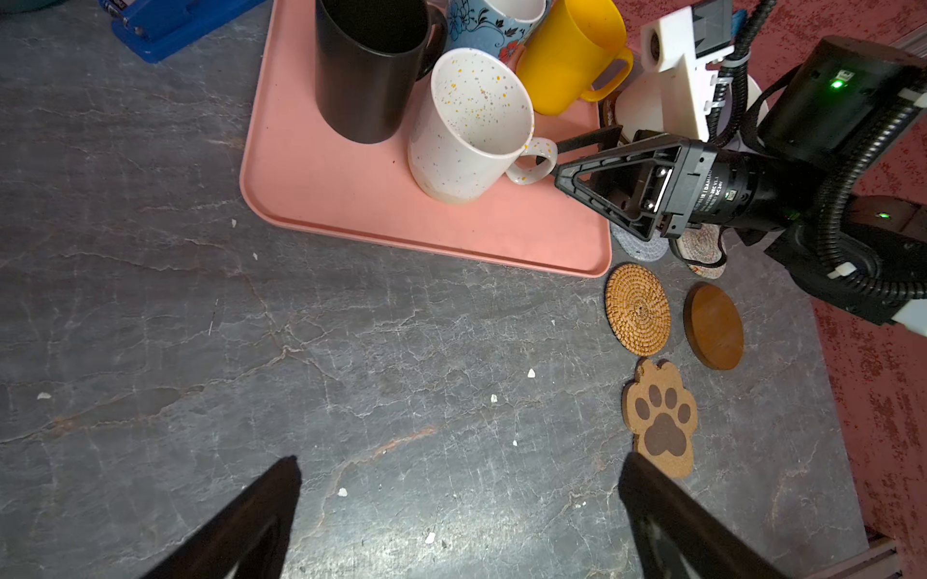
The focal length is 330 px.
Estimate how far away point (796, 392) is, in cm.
50.5
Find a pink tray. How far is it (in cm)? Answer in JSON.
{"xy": [320, 184], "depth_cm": 28.6}
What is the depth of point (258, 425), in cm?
23.6
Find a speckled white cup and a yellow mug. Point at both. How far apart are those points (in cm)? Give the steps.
Speckled white cup: pixel (474, 123), depth: about 30.7 cm
Yellow mug: pixel (577, 43), depth: about 31.7 cm
Gap in the image plane: about 12.7 cm
Depth gap = 31.7 - 30.7 = 1.0 cm
Total distance = sqrt(gap in the image plane^2 + depth gap^2) = sqrt(12.7^2 + 1.0^2) = 12.7 cm
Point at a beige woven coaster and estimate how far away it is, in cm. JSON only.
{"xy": [635, 298], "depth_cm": 40.5}
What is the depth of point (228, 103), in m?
0.273
